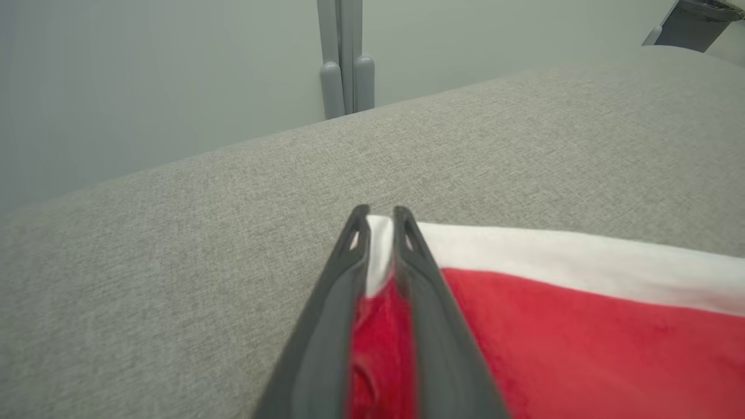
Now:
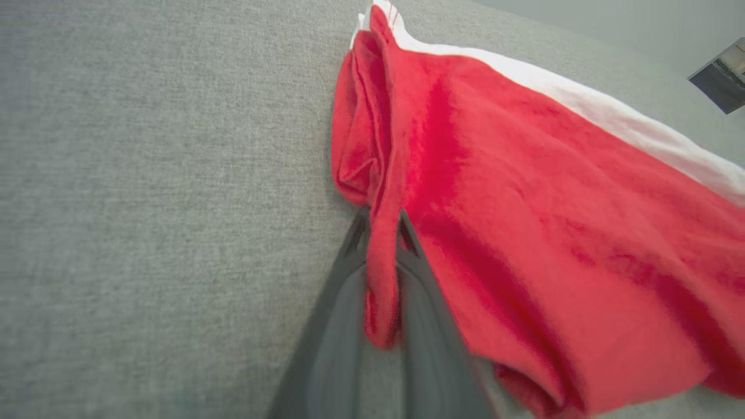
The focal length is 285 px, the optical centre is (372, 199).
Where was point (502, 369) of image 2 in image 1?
out of view
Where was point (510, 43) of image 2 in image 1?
[517, 198]
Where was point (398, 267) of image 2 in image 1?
moved
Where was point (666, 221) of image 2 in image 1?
out of view
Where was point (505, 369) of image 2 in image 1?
out of view
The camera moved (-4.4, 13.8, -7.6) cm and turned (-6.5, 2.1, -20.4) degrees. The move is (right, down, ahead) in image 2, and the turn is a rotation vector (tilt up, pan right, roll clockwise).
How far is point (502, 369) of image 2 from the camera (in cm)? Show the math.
Same point in image 1: out of view, so can't triangulate
Depth by eye ~ 9.5 cm
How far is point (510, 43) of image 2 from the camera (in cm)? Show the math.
Same point in image 1: (517, 198)
Lens distortion: small
With the camera's turn undone = (517, 198) rotated by (6.5, -2.1, 20.4) degrees = (501, 214)
Shift in y = 214 - 43 = 171 px
Pixels from centre = 214 - 199 = 15 px
Depth = (focal length * move down - pixels from centre * move ahead) / shift = (285 * 13.8 - 15 * (-7.6)) / 171 = (3933 - (-114)) / 171 = 4047 / 171 = 23.7 cm
